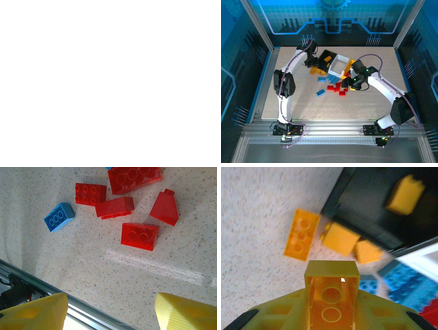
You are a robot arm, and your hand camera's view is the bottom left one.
the blue lego @ (58, 217) how wide
Around 0.035 meters across.
